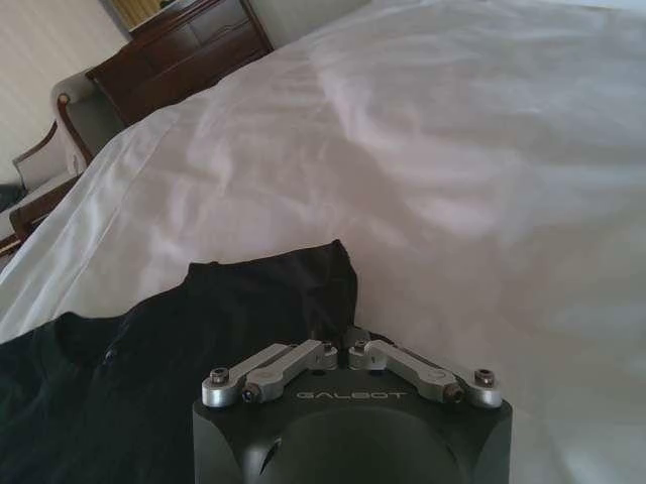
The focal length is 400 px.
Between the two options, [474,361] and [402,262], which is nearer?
[474,361]

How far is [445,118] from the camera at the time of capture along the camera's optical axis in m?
0.389

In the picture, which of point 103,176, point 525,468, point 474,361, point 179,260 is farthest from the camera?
point 103,176

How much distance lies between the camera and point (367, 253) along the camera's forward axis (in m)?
0.315

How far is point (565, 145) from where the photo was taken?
28.7 cm

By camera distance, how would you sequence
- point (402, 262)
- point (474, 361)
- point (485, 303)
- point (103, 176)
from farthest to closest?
point (103, 176)
point (402, 262)
point (485, 303)
point (474, 361)

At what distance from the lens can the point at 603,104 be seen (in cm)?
30.1

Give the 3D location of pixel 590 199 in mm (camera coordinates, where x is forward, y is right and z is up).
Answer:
(243, 169, 28)

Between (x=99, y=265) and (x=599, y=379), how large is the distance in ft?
1.696

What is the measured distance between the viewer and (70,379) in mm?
334

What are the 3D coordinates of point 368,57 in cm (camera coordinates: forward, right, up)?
(62.5, 8.0, 29.8)

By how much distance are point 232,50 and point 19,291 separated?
2.412 metres

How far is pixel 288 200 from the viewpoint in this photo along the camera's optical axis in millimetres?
414

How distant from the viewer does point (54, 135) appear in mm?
3106

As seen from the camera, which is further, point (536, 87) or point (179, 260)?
point (179, 260)

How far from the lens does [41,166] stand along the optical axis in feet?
10.557

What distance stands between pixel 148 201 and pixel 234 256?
0.309 meters

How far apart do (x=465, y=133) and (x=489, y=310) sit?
7.57 inches

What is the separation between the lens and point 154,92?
2666mm

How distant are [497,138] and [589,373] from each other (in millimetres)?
218

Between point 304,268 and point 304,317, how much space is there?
5.0 centimetres

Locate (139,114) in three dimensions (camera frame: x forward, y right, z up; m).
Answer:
(2.729, -1.245, 0.910)

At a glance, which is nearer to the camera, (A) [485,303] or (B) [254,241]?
(A) [485,303]
